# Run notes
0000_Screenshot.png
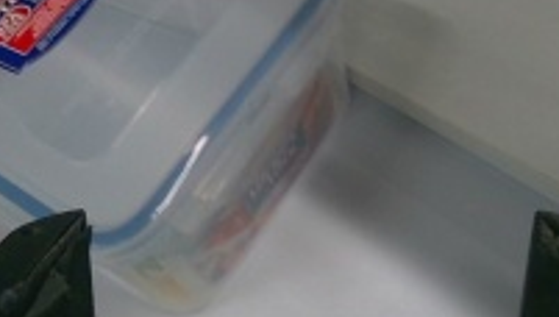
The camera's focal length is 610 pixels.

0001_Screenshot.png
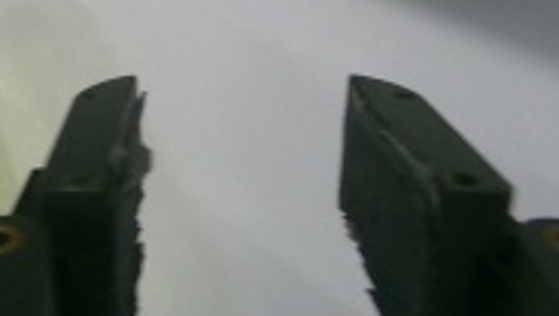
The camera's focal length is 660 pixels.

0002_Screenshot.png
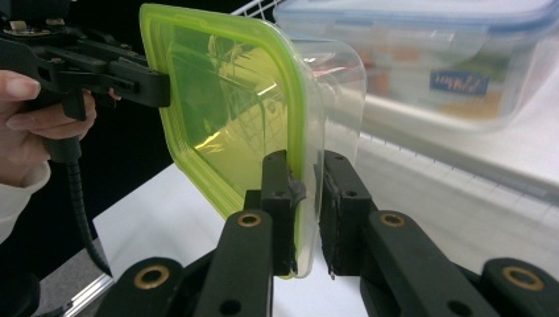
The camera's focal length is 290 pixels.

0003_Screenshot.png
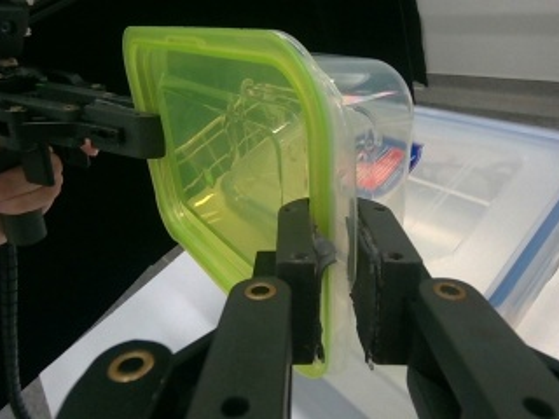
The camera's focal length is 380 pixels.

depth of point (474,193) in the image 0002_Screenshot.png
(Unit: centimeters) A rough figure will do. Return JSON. {"estimate_cm": 35}
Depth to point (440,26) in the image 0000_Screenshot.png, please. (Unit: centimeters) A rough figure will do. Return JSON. {"estimate_cm": 24}
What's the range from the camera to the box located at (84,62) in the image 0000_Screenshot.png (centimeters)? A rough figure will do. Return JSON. {"estimate_cm": 19}
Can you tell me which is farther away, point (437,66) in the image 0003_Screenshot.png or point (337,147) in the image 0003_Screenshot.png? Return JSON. {"estimate": "point (437,66) in the image 0003_Screenshot.png"}
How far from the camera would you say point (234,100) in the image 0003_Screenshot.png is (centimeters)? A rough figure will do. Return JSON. {"estimate_cm": 17}
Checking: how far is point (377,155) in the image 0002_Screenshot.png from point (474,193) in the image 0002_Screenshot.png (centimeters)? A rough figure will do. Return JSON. {"estimate_cm": 13}
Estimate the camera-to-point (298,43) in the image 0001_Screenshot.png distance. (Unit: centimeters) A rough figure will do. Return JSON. {"estimate_cm": 20}
